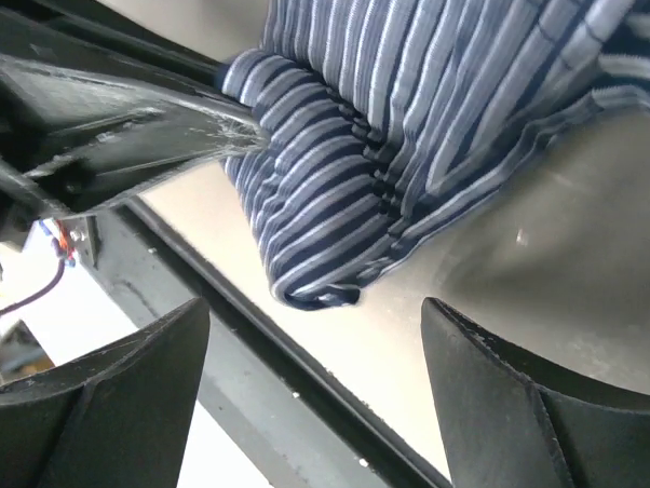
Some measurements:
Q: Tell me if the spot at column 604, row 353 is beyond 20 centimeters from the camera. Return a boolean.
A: False
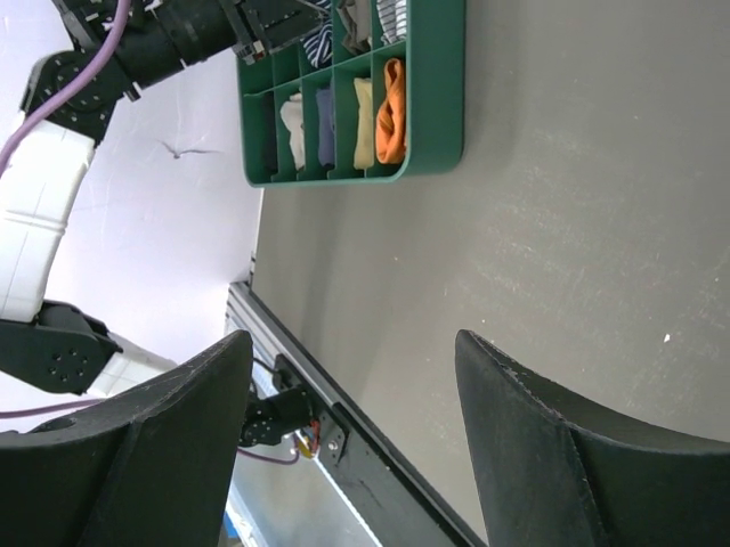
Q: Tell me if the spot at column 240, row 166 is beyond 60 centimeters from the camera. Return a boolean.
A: True
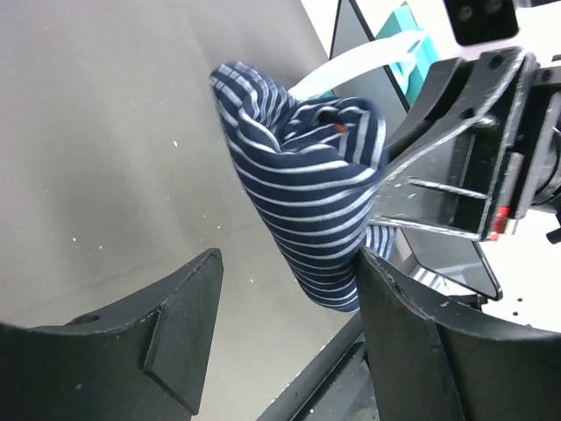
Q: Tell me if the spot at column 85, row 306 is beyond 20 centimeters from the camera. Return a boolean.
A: True
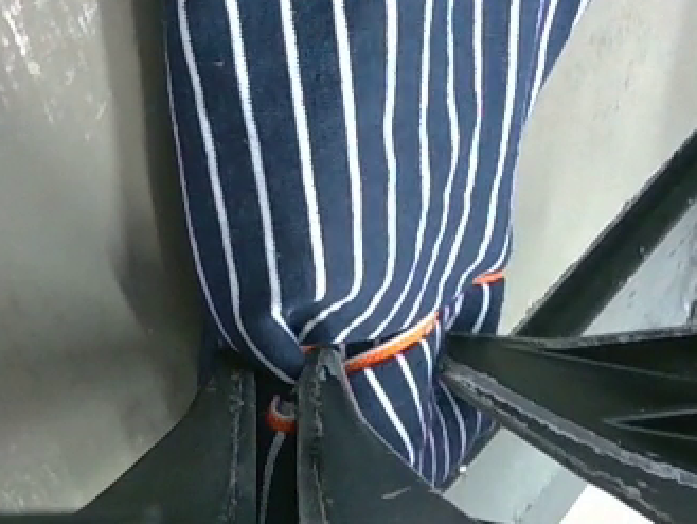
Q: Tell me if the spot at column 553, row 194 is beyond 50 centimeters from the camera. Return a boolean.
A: False
